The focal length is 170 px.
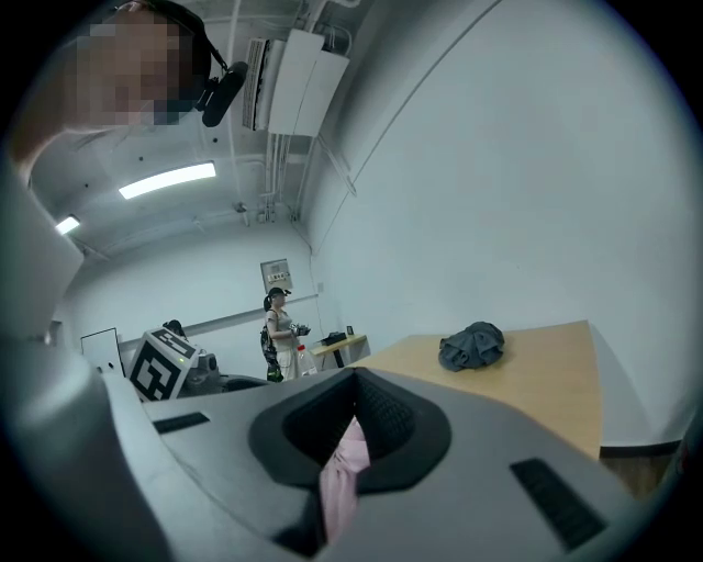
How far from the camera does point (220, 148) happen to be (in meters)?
1.548

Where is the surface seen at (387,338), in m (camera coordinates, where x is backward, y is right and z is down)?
(-1.565, 0.333, 0.556)

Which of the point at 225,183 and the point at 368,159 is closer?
the point at 368,159

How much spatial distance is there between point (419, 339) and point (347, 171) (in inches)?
67.51

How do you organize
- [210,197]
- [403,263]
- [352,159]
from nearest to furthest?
[403,263] < [352,159] < [210,197]

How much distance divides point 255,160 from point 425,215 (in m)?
2.402

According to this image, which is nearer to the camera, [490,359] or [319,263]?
[490,359]

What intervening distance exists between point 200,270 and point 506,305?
12.527 ft

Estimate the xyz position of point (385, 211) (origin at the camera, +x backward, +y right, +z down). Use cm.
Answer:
(-122.1, 24.6, -55.0)

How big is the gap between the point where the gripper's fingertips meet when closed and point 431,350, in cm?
84.1

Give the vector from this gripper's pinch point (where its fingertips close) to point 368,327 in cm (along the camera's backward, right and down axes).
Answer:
(-172.9, 18.0, 46.3)

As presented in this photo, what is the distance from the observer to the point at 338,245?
2047 mm

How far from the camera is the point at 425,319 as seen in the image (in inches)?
43.27

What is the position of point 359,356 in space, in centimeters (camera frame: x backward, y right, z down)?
(-223.5, 9.2, 105.0)

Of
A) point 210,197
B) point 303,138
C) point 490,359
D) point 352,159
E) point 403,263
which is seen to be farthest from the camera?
point 210,197

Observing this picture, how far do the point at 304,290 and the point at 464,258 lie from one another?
2690 millimetres

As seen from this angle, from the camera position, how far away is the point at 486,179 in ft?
1.867

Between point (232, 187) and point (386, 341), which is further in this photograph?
point (232, 187)

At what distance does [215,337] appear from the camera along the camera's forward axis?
229.2 cm

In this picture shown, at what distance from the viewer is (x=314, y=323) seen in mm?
2968

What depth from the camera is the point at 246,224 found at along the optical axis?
2.717 meters

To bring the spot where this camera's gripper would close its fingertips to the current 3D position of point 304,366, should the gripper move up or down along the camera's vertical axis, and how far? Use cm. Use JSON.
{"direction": "down", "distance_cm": 31.5}

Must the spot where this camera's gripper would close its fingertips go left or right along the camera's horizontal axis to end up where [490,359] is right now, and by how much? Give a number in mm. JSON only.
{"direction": "right", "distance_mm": 453}

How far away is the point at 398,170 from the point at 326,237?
4.969 feet

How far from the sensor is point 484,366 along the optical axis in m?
0.443

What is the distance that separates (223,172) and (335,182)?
1800 millimetres

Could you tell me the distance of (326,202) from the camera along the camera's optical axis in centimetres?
209.0
